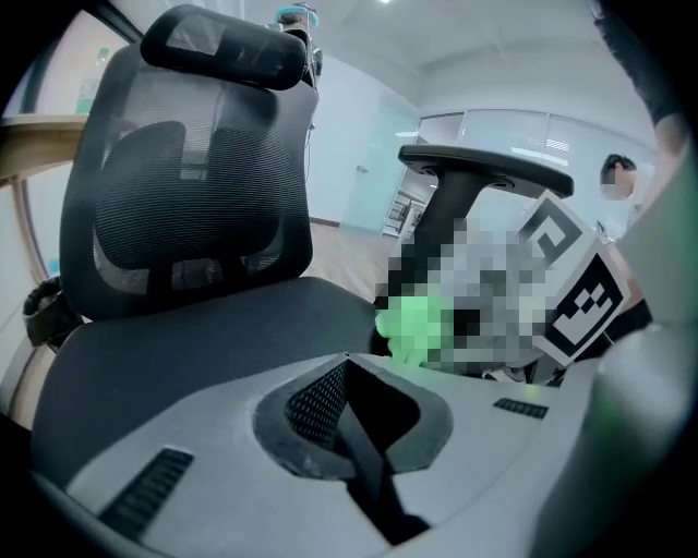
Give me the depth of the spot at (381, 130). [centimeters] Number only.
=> 209.4
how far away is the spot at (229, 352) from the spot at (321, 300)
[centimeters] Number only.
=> 16.3
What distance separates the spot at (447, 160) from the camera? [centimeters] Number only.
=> 17.3
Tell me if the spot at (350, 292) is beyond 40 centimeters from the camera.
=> no
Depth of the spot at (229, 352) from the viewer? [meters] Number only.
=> 0.158
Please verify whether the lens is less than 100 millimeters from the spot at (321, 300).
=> no
